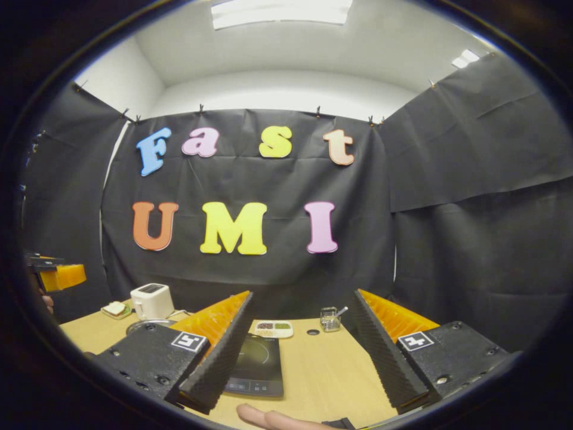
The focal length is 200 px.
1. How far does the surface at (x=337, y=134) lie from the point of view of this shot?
46.4 inches
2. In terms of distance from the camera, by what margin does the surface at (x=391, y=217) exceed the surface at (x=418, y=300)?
12.5 inches
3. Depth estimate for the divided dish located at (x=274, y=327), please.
27.6 inches
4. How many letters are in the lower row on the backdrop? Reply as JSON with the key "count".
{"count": 3}
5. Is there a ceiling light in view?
Yes, there is.
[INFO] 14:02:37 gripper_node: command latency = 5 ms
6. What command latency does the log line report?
The log line reports a command latency of 5 ms.
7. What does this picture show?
A fisheye view over a wooden table with a black hot plate and small items on it, framed by two gripper fingers, with colourful letters on a black curtain behind.
